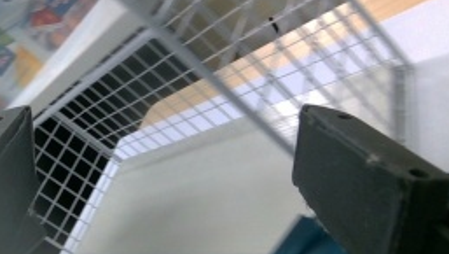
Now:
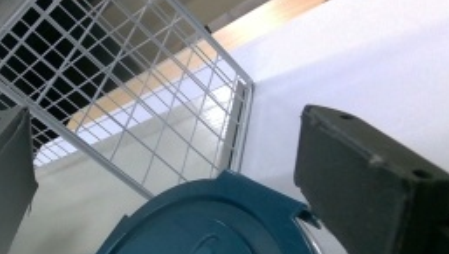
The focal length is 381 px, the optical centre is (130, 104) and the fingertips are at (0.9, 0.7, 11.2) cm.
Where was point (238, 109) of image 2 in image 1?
[397, 93]
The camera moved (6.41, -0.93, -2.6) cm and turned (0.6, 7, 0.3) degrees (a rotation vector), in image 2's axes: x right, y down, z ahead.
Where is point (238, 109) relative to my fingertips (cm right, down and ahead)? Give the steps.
Match in image 1: (397, 93)
Lens distortion: small
Corrected for the turn = (397, 93) rotated by (-0.6, -7, -0.3) degrees = (333, 96)
Disparity in x = 333 − 238 = 95 px
Pixels from centre = 333 − 130 = 203 px
Depth = (focal length × move right − pixels from centre × move ahead) ÷ disparity = (381 × 6.41 − 203 × (-2.6)) ÷ 95 = (2442.21 − (-527.8)) ÷ 95 = 2970.01 ÷ 95 = 31.3 cm
Right of the camera = (x − centre x) × depth ÷ focal length = (238 − 130) × 31.3 ÷ 381 = 8.9 cm
Down from the camera = (y − centre y) × depth ÷ focal length = (109 − 104) × 31.3 ÷ 381 = 0.4 cm
Offset = (right, down, depth) − fingertips = (8.9, 0.4, 31.3) − (0.9, 0.7, 11.2) = (8.0, -0.3, 20.1) cm
If I closed now, would that point be between the fingertips? no
